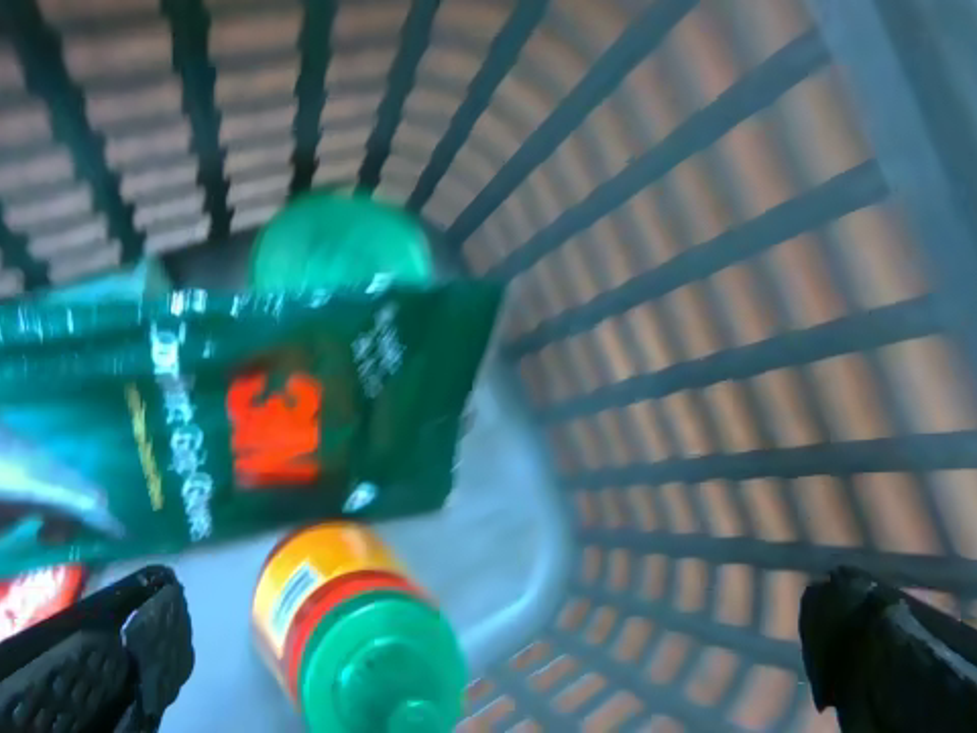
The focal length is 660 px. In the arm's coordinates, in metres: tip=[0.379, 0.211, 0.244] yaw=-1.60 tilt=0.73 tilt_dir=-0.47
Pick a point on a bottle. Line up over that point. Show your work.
Bottle: pixel (363, 632)
Going straight down, the gripper lands at: (332, 531)
Error right in the image ≈ -0.008 m, ignoring height (the point only appears right of the landing spot because of the viewpoint)
Error up in the image ≈ -0.017 m
Image right, in the arm's axes = (cos(yaw), sin(yaw)) = (cos(-1.60), sin(-1.60)) = (-0.029, -1.000)
Image up, in the arm's axes = (-sin(yaw), cos(yaw)) = (1.000, -0.029)
Move = error right * image right + error up * image up = -0.008 * (-0.029, -1.000) + (-0.017) * (1.000, -0.029) = (-0.017, 0.008) m
Goal = tip + move = (0.379, 0.211) + (-0.017, 0.008) = (0.362, 0.219) m
Length of the move = sqrt((-0.017)^2 + 0.008^2) = 0.019 m
Already lined up (within 0.02 m)? 0.019 < 0.02, so yes
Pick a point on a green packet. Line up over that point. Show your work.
Green packet: pixel (220, 416)
Going straight down, the gripper lands at: (332, 531)
Error right in the image ≈ -0.046 m
Error up in the image ≈ 0.041 m
Image right, in the arm's axes = (cos(yaw), sin(yaw)) = (cos(-1.60), sin(-1.60)) = (-0.029, -1.000)
Image up, in the arm's axes = (-sin(yaw), cos(yaw)) = (1.000, -0.029)
Move = error right * image right + error up * image up = -0.046 * (-0.029, -1.000) + 0.041 * (1.000, -0.029) = (0.042, 0.045) m
Goal = tip + move = (0.379, 0.211) + (0.042, 0.045) = (0.421, 0.256) m
Length of the move = sqrt(0.042^2 + 0.045^2) = 0.062 m
Already lined up (within 0.02 m)? 0.062 >= 0.02, so no
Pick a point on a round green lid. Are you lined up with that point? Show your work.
Round green lid: pixel (342, 249)
Going straight down, the gripper lands at: (332, 531)
Error right in the image ≈ -0.010 m
Error up in the image ≈ 0.104 m
Image right, in the arm's axes = (cos(yaw), sin(yaw)) = (cos(-1.60), sin(-1.60)) = (-0.029, -1.000)
Image up, in the arm's axes = (-sin(yaw), cos(yaw)) = (1.000, -0.029)
Move = error right * image right + error up * image up = -0.010 * (-0.029, -1.000) + 0.104 * (1.000, -0.029) = (0.104, 0.007) m
Goal = tip + move = (0.379, 0.211) + (0.104, 0.007) = (0.483, 0.218) m
Length of the move = sqrt(0.104^2 + 0.007^2) = 0.104 m
Lined up (within 0.02 m)? 0.104 >= 0.02, so no
